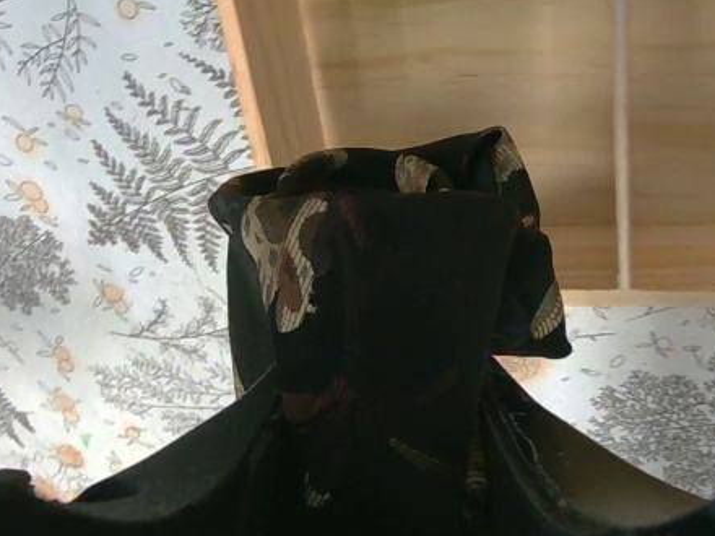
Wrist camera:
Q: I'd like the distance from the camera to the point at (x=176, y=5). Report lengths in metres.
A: 0.26 m
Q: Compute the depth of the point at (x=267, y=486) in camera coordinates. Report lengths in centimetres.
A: 10 cm
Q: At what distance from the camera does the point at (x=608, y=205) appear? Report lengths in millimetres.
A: 248 mm
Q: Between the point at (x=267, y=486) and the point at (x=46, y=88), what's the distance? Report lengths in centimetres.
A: 26 cm
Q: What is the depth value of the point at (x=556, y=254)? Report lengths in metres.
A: 0.24 m
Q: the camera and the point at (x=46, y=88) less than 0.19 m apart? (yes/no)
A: no
